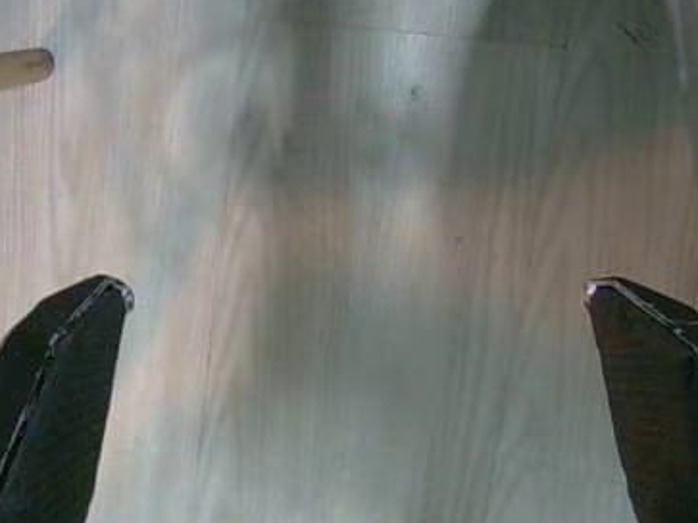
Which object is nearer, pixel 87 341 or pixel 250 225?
pixel 87 341

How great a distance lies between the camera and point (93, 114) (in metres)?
0.544

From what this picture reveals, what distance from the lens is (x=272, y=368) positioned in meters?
0.543

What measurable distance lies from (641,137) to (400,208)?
15.0 centimetres

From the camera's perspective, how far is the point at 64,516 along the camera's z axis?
0.084 meters

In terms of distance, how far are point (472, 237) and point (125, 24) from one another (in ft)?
0.907

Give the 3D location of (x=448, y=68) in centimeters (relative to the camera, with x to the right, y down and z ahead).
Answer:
(6.2, -12.1, 48.7)

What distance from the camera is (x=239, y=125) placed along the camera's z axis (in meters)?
0.523

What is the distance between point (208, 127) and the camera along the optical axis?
20.75 inches

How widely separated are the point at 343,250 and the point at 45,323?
1.419ft

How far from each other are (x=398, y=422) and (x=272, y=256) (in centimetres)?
13.8

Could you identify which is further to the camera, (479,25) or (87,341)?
(479,25)

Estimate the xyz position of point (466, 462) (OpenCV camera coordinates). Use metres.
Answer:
(0.075, 0.128, 0.518)

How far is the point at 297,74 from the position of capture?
19.99 inches

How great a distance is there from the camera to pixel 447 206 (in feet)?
1.642

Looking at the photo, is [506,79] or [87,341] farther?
[506,79]

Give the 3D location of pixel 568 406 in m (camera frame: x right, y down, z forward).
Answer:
(0.135, 0.089, 0.498)

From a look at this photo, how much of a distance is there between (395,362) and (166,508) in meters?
0.207

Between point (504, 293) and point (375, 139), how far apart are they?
127mm

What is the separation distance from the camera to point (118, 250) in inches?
22.00

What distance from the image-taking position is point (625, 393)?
10.5 centimetres
